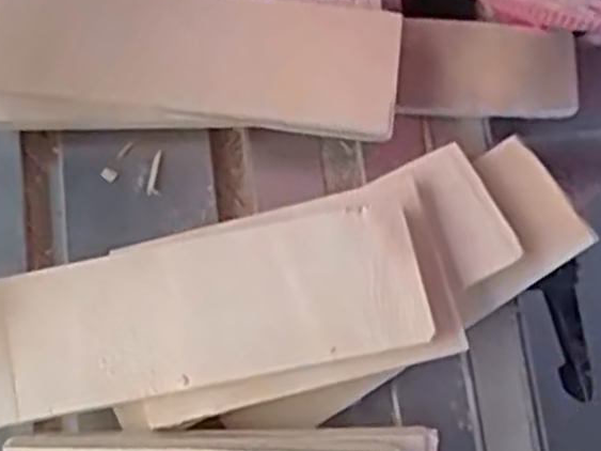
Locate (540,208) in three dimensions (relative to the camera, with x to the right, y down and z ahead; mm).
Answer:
(128, -9, 465)

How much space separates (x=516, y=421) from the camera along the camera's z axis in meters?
0.446

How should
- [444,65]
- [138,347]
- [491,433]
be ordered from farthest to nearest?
[444,65], [491,433], [138,347]

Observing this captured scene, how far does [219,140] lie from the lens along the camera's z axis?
1.555 ft

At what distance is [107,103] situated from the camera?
43.0 centimetres

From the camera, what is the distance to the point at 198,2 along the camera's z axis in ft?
1.485

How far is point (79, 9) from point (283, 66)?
0.379 ft

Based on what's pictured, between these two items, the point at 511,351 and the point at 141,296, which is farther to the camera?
the point at 511,351

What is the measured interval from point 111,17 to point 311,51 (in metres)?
0.111

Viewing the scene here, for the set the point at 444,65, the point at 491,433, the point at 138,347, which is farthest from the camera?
the point at 444,65

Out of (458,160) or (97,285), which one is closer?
(97,285)

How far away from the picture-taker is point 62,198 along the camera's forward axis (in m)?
0.455

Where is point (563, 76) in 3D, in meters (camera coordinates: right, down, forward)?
(0.147, -0.084, 0.491)

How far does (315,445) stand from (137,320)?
103mm

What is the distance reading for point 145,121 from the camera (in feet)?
1.436

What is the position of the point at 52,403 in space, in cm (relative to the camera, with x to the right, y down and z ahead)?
(-11.7, 8.4, 37.0)

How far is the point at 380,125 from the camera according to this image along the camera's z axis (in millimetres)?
434

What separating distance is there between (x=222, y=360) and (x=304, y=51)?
174mm

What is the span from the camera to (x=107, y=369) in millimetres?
377

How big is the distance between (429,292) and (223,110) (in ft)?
0.471

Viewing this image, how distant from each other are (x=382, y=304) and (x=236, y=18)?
0.179m

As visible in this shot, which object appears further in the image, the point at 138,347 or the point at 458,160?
the point at 458,160

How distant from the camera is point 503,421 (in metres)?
0.446
